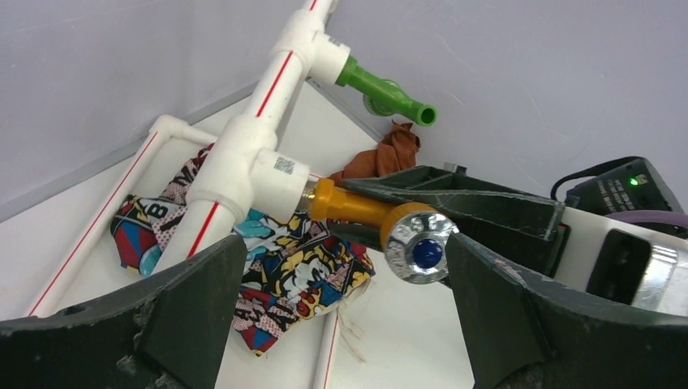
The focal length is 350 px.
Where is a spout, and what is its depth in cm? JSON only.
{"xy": [388, 101], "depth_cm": 32.1}
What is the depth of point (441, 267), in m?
0.176
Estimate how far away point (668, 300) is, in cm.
15.4
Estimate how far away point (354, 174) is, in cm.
69.3
